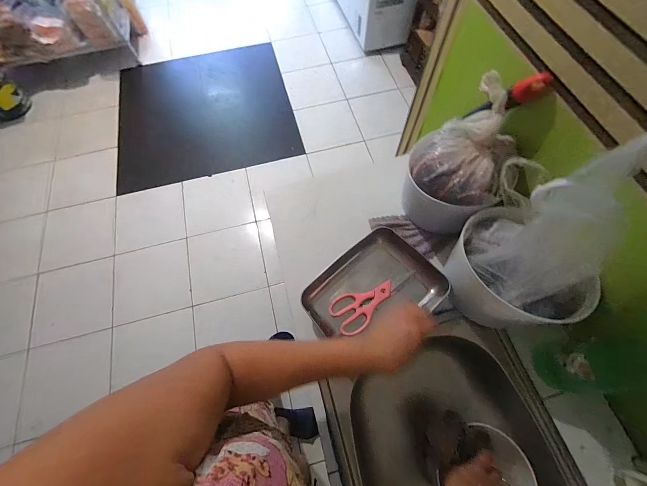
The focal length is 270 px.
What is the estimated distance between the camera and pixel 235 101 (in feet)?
6.597

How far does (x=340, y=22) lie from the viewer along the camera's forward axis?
2.185 m

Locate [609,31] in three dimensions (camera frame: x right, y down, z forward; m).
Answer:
(0.420, -0.310, 0.404)

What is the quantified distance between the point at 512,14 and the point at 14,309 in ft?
7.992

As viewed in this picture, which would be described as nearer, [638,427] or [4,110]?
[638,427]

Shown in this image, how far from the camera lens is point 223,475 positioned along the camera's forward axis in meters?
0.204

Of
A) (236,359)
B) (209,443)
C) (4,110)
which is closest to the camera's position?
(209,443)

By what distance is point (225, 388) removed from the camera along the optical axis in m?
0.335

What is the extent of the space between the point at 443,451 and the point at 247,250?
121.7 centimetres

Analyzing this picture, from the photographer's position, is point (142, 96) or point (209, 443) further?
point (142, 96)

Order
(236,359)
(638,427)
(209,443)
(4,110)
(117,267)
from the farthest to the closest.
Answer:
(4,110), (117,267), (638,427), (236,359), (209,443)

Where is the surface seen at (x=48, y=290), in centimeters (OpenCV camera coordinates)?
(-141.1, 24.3, 141.3)

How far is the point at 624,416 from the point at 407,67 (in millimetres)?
2213

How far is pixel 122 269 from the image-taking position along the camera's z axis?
1450mm

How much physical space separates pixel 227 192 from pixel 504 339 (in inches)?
62.04

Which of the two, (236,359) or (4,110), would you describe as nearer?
(236,359)

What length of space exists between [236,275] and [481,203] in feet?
4.088

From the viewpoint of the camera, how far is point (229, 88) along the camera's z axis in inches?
80.38

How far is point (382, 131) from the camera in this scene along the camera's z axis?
2057mm

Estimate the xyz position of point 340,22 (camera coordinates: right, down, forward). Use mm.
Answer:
(139, -1753, 2192)

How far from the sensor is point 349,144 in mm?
1768

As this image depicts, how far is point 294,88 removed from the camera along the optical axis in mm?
2110

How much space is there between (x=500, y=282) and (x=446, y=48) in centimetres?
57.4
